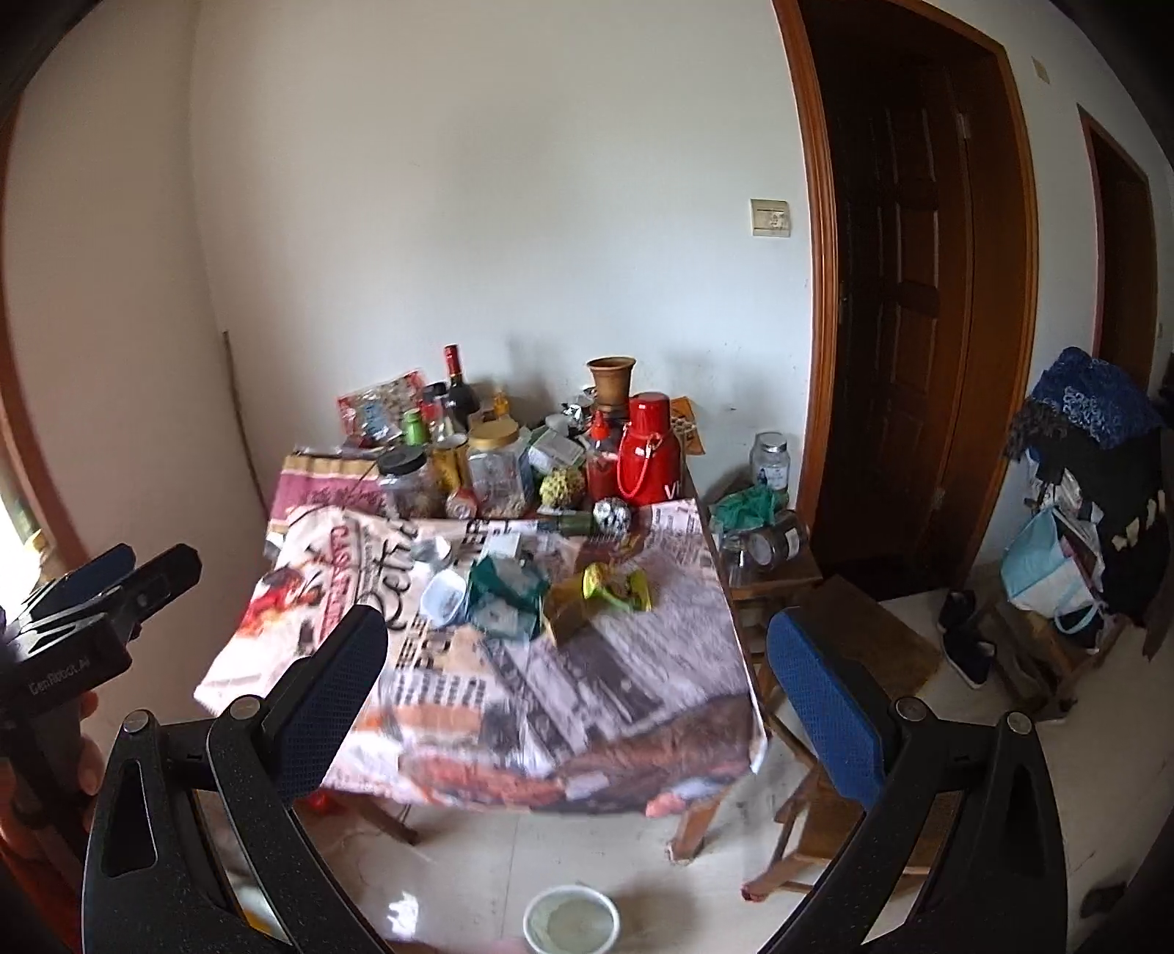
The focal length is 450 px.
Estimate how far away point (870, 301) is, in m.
1.427
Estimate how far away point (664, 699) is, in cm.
42.5
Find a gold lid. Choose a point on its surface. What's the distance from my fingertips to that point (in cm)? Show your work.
Where the fingertips would meet: pixel (578, 610), depth ≈ 12.9 cm
Gold lid: pixel (486, 435), depth ≈ 72.6 cm
Forward = object depth - fingertip depth = 72.6 - 12.9 = 59.7 cm
Right of the fingertips ≈ -14.4 cm
Down from the fingertips ≈ -11.8 cm
Total distance = √(forward² + right² + down²) = √(59.7² + (-14.4)² + (-11.8)²) = 62.5 cm
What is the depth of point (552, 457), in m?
0.826
